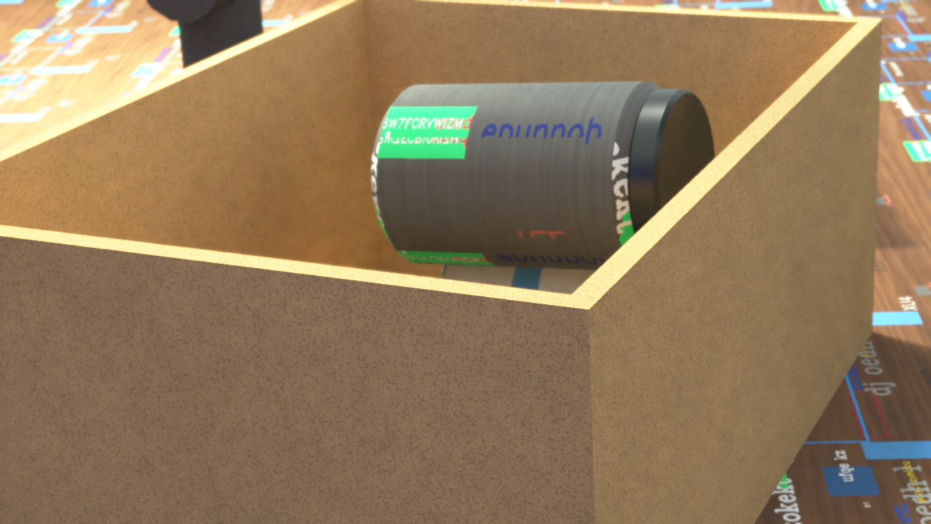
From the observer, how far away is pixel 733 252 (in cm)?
68.0

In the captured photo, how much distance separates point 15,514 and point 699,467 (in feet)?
0.871

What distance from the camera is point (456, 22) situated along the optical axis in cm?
97.0

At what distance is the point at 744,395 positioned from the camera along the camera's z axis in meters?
0.717

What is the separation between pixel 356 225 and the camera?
1013 mm

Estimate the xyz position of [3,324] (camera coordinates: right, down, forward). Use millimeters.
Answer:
(-172, 23, 652)

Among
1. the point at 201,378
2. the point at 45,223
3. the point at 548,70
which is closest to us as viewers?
the point at 201,378

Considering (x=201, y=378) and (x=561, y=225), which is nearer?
(x=201, y=378)

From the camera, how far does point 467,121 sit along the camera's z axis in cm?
81.7

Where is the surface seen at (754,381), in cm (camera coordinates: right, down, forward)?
(12.0, 5.0, 72.9)

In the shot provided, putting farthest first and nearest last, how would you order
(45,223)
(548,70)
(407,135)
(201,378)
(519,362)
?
(548,70), (407,135), (45,223), (201,378), (519,362)

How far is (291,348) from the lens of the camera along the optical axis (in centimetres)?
59.8

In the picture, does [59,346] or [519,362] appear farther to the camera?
[59,346]

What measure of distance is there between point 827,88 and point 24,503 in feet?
1.281

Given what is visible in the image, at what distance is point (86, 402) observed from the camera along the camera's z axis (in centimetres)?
64.7

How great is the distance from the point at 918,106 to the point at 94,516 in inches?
33.37

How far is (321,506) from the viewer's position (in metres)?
0.616

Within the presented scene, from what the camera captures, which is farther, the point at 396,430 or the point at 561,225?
the point at 561,225

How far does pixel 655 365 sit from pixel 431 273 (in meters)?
0.436

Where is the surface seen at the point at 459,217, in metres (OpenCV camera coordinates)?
(-0.003, -0.021, 0.818)

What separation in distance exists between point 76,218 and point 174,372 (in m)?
0.177

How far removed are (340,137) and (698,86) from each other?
0.204 meters

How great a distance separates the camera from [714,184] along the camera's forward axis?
649 millimetres
